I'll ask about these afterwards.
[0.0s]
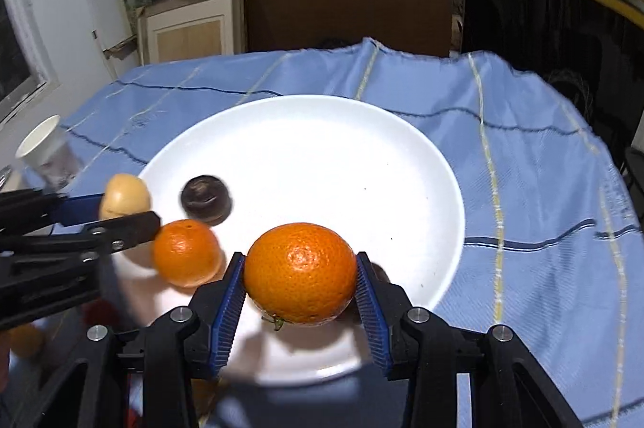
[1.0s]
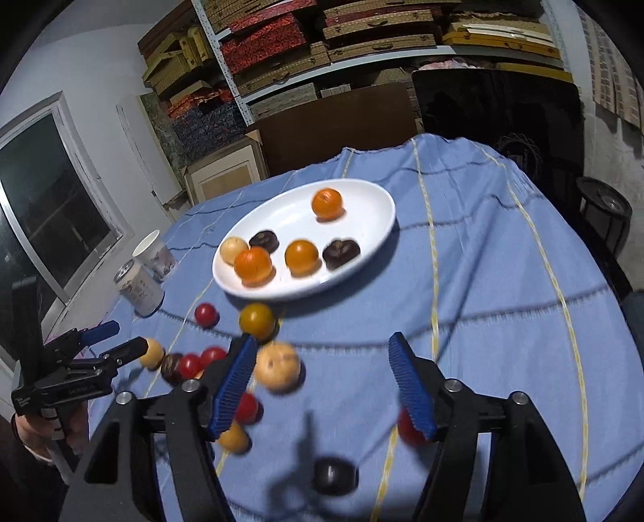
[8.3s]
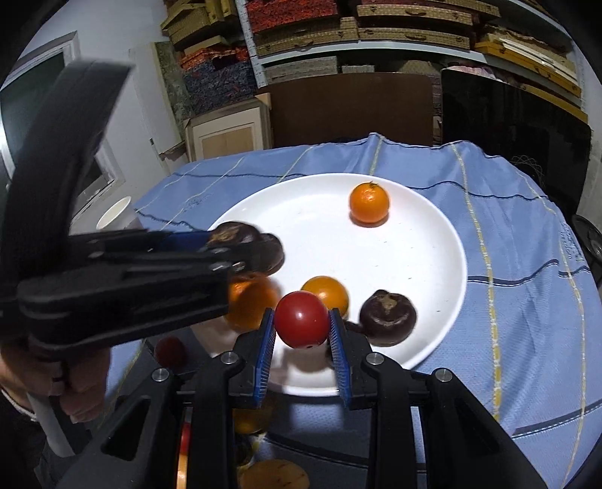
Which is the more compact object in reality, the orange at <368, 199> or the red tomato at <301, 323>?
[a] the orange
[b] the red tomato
[b] the red tomato
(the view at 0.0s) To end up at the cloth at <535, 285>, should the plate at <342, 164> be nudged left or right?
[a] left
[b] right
[b] right
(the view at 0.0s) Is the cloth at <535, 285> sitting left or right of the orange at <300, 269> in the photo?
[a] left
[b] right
[b] right
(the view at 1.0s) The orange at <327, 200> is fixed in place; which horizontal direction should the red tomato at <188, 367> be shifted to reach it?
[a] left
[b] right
[b] right
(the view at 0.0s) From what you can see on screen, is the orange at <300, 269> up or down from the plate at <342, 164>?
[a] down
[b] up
[a] down
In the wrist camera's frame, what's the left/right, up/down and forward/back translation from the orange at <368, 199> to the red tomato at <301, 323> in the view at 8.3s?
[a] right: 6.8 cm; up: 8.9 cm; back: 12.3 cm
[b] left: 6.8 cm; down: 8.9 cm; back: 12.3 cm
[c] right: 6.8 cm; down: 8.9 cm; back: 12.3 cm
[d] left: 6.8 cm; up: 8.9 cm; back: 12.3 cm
[b] left: 6.8 cm; down: 8.9 cm; back: 12.3 cm
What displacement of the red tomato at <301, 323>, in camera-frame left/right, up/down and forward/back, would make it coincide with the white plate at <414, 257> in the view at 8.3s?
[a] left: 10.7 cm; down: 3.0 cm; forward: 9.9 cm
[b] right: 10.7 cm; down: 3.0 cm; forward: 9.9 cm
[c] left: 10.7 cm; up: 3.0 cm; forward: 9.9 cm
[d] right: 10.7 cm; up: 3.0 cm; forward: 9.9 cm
[d] right: 10.7 cm; up: 3.0 cm; forward: 9.9 cm
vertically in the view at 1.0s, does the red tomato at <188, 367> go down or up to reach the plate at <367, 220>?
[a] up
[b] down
[a] up
